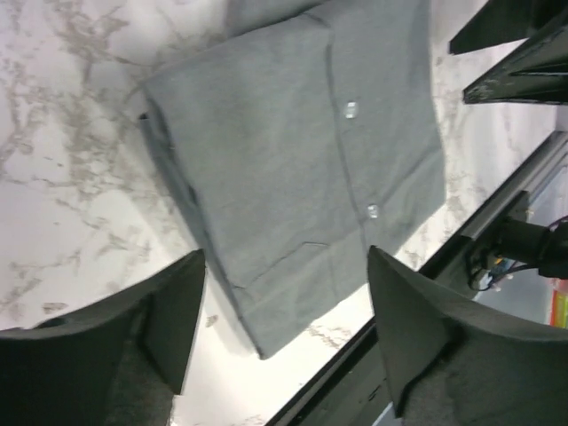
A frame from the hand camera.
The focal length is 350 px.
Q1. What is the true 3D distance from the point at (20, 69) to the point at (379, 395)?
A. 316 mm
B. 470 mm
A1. B. 470 mm

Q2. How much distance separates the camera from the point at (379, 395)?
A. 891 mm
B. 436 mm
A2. B. 436 mm

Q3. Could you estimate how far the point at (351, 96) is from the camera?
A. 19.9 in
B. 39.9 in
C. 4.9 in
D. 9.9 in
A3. D. 9.9 in

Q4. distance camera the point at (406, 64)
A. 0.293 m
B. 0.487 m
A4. A. 0.293 m

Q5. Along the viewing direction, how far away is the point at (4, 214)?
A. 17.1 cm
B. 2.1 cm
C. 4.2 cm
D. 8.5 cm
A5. A. 17.1 cm

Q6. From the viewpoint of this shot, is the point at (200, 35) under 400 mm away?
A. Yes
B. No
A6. A. Yes

